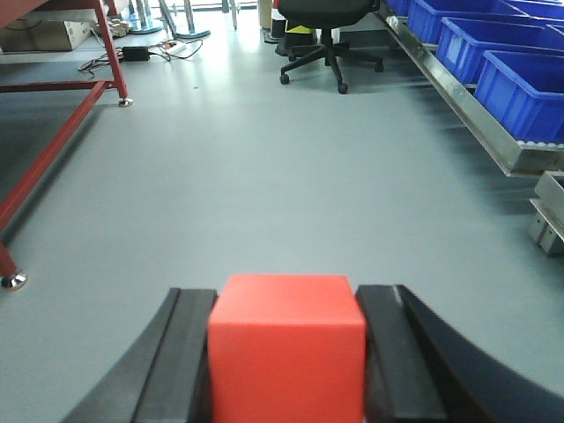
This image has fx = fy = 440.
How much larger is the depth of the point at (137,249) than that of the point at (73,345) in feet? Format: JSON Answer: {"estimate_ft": 1.0}
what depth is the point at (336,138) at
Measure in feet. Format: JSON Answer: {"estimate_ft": 6.8}
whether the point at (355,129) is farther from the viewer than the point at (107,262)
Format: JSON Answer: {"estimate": true}
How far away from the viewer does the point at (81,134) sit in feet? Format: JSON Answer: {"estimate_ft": 7.3}
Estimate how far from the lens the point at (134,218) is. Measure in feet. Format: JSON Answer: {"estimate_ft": 5.5}
